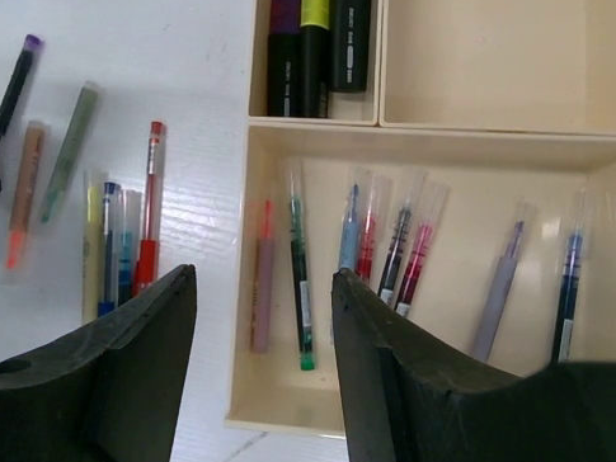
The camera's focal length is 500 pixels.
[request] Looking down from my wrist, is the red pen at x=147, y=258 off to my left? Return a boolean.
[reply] True
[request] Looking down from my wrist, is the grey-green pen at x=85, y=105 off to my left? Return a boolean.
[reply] True
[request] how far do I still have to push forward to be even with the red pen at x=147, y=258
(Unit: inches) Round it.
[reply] ~5 in.
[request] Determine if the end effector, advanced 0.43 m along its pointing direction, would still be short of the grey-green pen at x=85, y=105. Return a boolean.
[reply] False
